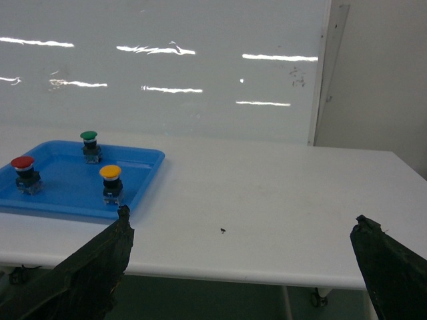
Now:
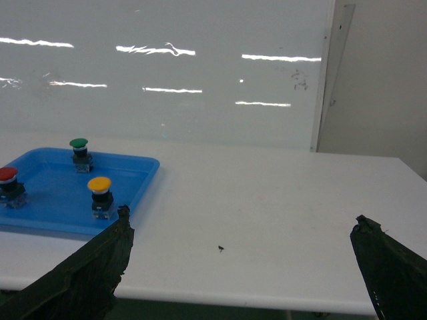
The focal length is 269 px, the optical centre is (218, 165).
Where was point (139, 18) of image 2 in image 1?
[144, 18]
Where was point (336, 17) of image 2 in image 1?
[332, 17]
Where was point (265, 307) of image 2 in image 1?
[264, 281]
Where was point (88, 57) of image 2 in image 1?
[95, 55]
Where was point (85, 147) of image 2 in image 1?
[94, 139]
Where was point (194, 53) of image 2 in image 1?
[197, 52]
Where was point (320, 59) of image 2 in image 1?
[317, 57]
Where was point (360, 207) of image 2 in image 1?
[354, 195]
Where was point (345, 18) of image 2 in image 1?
[340, 18]
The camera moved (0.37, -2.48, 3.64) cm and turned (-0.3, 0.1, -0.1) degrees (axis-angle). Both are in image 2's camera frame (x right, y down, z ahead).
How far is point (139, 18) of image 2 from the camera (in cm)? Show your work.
In image 1: (144, 18)
Lens distortion: small
Without the rotation = (144, 18) rotated by (0.3, -0.1, 0.1) degrees = (144, 16)
Disparity in x = 144 − 139 = 5 px, too small to triangulate
Estimated depth ≈ 75.2 cm
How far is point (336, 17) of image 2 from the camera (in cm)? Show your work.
In image 1: (332, 17)
Lens distortion: small
Without the rotation = (332, 17) rotated by (0.3, -0.1, 0.1) degrees = (332, 15)
Disparity in x = 332 − 336 = -4 px, too small to triangulate
Estimated depth ≈ 71.3 cm
